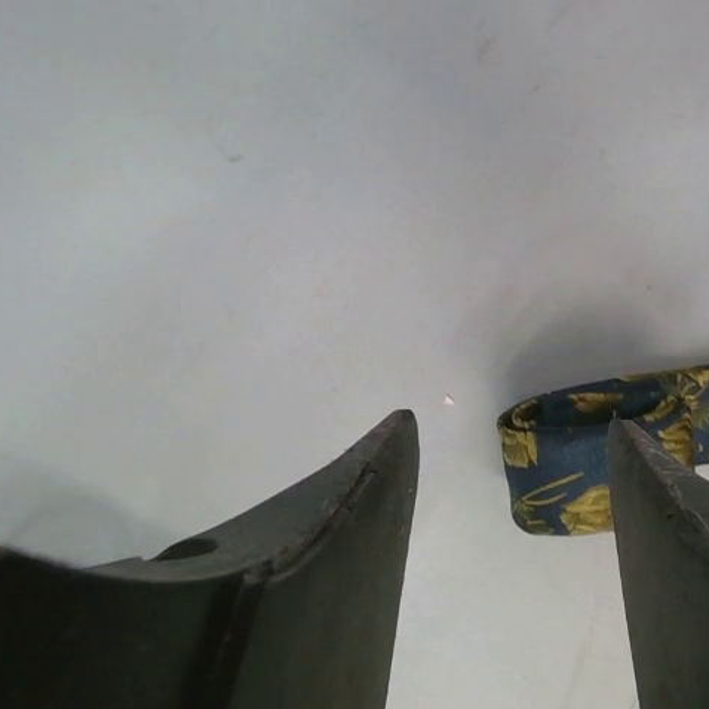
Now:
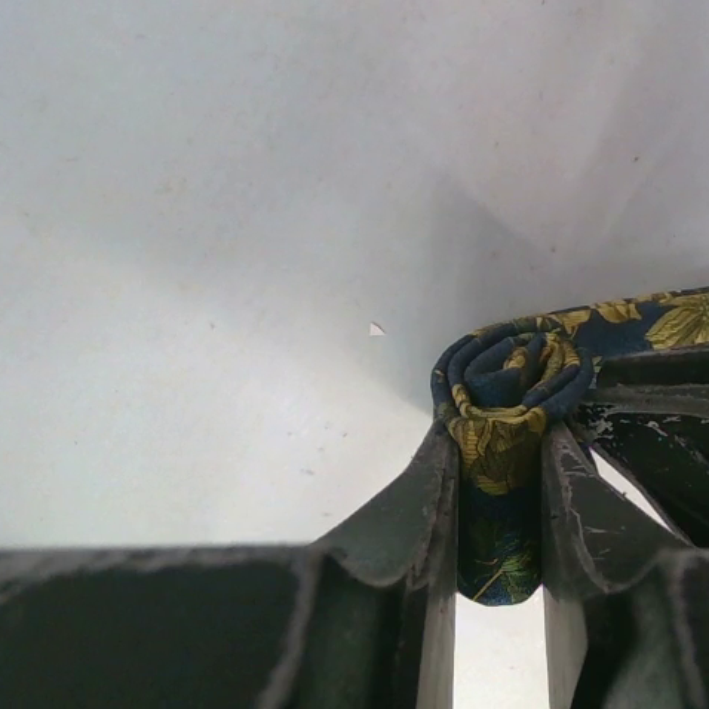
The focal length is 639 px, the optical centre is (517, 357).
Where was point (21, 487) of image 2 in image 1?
[191, 491]
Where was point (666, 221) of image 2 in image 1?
[669, 332]
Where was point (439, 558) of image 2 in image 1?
on the gripper
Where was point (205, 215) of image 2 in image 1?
[342, 311]
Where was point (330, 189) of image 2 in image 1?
[428, 298]
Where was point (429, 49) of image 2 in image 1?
[507, 207]
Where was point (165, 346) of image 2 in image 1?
[302, 399]
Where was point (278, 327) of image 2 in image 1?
[380, 391]
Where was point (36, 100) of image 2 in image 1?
[248, 232]
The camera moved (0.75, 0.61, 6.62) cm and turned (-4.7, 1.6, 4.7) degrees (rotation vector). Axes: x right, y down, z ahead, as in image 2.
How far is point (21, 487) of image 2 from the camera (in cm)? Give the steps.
Same point in image 1: (191, 491)
Lens distortion: small
With the camera's turn undone = (191, 491) rotated by (4.7, -1.6, -4.7) degrees = (183, 465)
Disparity in x = 183 - 21 = 162 px
Pixels from centre = 183 - 517 = -334 px
Depth = (focal length × move right - pixels from centre × move ahead) / disparity = (639 × 0.75 - (-334) × 6.62) / 162 = (479.25 - (-2211.08)) / 162 = 2690.33 / 162 = 16.6 cm
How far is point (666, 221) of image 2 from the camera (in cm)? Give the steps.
Same point in image 1: (669, 332)
Lens distortion: small
With the camera's turn undone = (669, 332) rotated by (4.7, -1.6, -4.7) degrees = (647, 268)
Disparity in y = 268 - 221 = 47 px
Pixels from centre = 268 - 357 = -89 px
Depth = (focal length × move down - pixels from centre × move ahead) / disparity = (639 × 0.61 - (-89) × 6.62) / 47 = (389.79 - (-589.18)) / 47 = 978.97 / 47 = 20.8 cm
